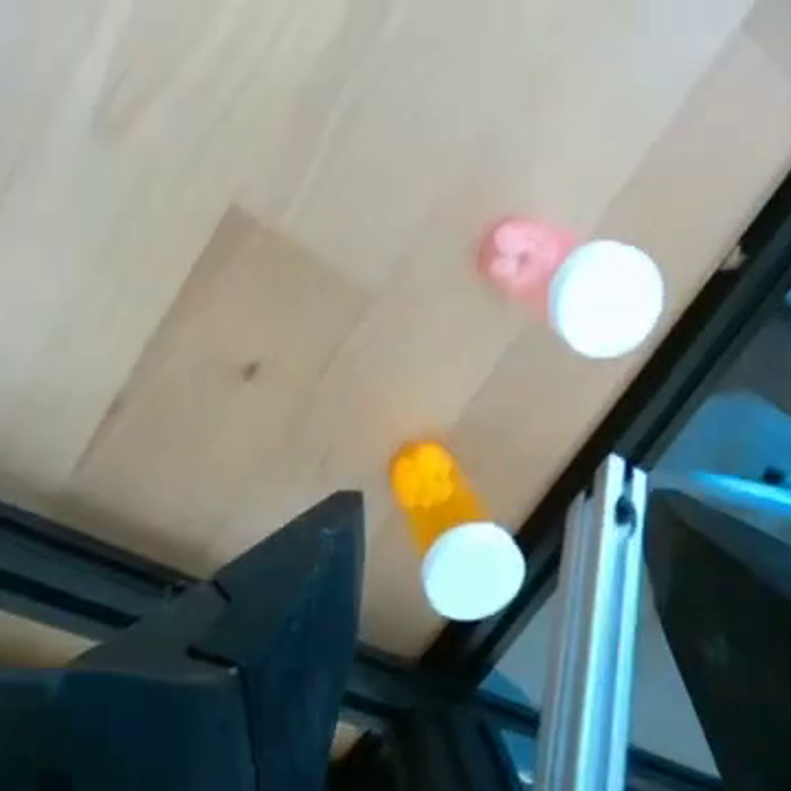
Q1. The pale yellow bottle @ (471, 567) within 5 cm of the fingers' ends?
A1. No.

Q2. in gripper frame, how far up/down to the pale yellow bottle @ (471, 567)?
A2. 4.7 cm down.

